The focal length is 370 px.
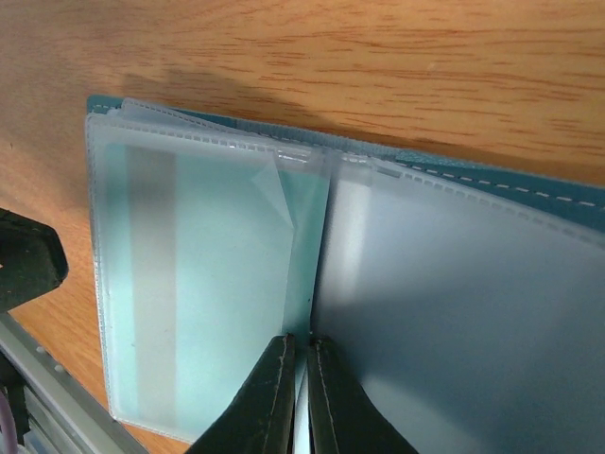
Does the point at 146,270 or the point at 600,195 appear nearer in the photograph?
the point at 600,195

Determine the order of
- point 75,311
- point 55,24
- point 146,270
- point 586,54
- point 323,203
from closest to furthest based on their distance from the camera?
point 586,54
point 323,203
point 146,270
point 55,24
point 75,311

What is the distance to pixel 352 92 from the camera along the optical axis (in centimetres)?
7.9

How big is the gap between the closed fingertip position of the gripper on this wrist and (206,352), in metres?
0.03

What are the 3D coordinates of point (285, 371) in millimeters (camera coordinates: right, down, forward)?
(-3, 30, 76)

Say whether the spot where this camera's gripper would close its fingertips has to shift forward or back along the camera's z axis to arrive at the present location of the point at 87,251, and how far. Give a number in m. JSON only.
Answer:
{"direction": "forward", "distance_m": 0.074}

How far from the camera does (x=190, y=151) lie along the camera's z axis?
0.282ft

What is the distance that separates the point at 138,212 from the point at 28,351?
0.26 metres

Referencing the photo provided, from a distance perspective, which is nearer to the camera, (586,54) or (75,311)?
(586,54)

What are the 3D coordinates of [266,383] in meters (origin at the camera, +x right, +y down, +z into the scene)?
(-0.006, 0.029, 0.068)

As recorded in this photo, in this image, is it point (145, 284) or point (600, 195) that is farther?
point (145, 284)

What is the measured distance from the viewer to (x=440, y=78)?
6.8 centimetres

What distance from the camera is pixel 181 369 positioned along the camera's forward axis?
0.344ft

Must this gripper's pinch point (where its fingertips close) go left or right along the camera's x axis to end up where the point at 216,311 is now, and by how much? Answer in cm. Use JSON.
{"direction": "left", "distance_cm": 2.2}

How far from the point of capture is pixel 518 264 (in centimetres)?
6.2

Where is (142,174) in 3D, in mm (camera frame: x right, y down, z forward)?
(-39, -12, 92)

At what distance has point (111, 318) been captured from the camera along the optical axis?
0.11 meters

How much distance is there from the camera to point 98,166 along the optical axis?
0.319 ft

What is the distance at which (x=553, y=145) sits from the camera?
6.0 cm

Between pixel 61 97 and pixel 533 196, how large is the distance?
17.4cm

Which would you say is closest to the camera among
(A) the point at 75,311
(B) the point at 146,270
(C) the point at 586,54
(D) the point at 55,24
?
(C) the point at 586,54

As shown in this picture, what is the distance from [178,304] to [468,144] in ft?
0.26

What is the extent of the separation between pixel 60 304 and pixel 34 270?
0.417ft

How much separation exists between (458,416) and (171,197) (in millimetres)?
80

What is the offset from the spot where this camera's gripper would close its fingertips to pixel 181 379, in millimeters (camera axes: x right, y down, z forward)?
(-35, 11, 11)

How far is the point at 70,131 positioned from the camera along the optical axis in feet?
0.51

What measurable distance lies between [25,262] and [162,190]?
0.134ft
